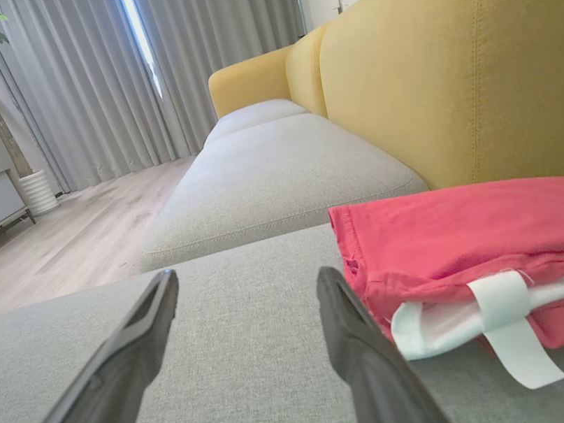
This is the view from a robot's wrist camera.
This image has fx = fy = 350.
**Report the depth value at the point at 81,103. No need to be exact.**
Around 11 ft.

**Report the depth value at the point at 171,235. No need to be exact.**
Around 2 ft.

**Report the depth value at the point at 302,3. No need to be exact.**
Around 10 ft.

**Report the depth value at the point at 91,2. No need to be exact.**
Around 10 ft.

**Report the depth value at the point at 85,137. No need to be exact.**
Around 12 ft.

